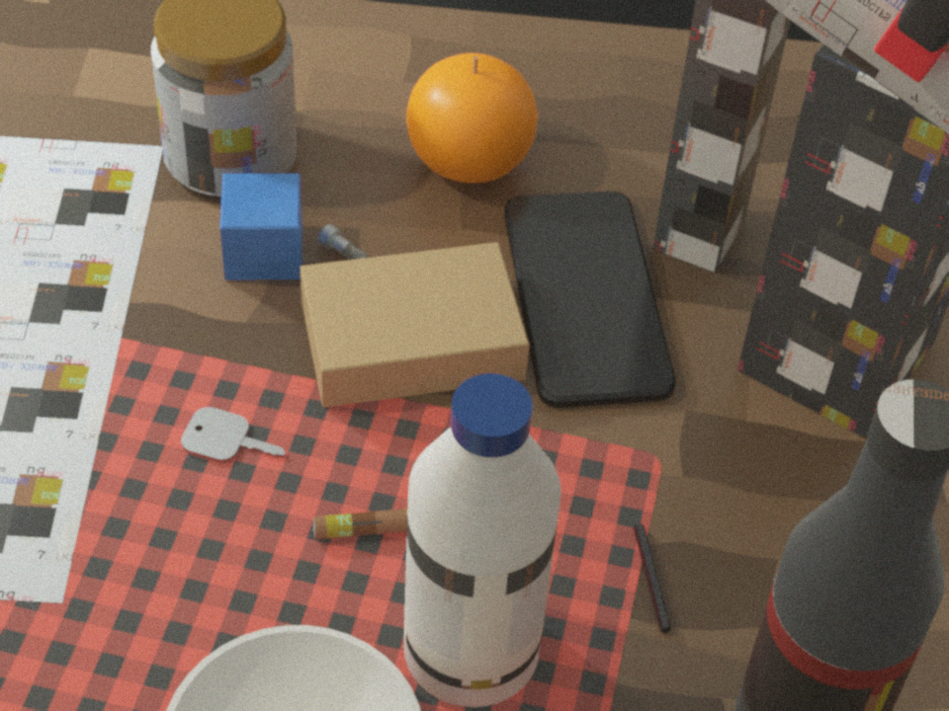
> i need the depth for the box at 411,323
Around 88.5 cm
> Which is nearer to the camera, would you say: the bottle at 860,572 or the battery at 360,523?
The bottle
> Which one's further back, pixel 773,40 or pixel 771,149?
Pixel 771,149
> I need to know: is pixel 177,154 nearer the camera than pixel 511,599 is? Write 1 for yes and 0 for no.
0
> Determine the distance from the battery at 360,523 to the bottle at 860,572.
Around 26.8 cm
